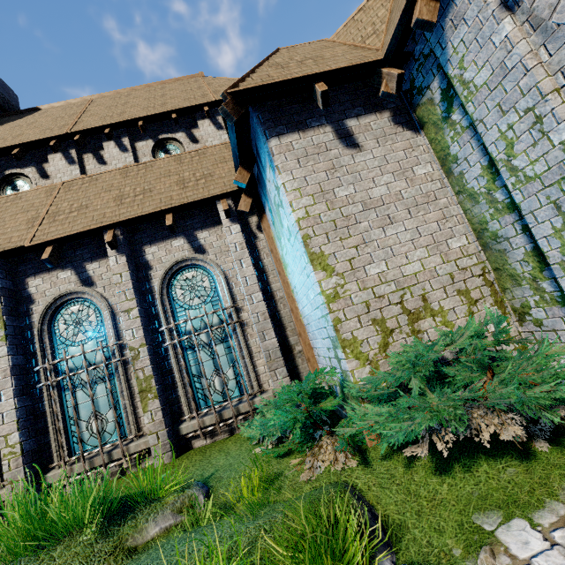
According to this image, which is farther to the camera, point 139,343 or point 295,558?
point 139,343

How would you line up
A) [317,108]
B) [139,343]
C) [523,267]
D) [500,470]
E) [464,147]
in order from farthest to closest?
[139,343]
[317,108]
[464,147]
[523,267]
[500,470]

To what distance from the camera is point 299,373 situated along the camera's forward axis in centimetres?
726

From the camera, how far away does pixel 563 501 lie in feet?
7.59

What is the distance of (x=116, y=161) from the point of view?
11297mm

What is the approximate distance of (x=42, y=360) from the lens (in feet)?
22.5

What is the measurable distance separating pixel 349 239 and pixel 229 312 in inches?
155

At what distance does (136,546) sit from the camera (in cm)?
362

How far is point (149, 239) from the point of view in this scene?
307 inches

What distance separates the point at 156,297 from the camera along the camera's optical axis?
738cm

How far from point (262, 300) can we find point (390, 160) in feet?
13.7

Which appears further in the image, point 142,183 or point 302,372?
point 142,183

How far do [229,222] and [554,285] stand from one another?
6.57 meters

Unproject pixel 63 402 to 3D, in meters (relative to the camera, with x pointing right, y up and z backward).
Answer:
(-5.32, -2.90, -6.85)

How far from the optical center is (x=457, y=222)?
512 cm

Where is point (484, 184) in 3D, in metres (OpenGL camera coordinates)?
(3.26, 1.59, -4.56)

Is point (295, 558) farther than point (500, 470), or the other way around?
point (500, 470)

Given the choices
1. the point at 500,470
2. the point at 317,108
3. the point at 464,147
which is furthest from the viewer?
the point at 317,108

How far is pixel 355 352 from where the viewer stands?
177 inches

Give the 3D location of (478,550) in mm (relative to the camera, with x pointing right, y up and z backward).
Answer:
(1596, -2177, -2295)

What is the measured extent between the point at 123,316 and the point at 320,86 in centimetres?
650

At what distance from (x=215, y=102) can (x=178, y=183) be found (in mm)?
5622

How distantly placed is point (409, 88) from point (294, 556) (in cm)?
721
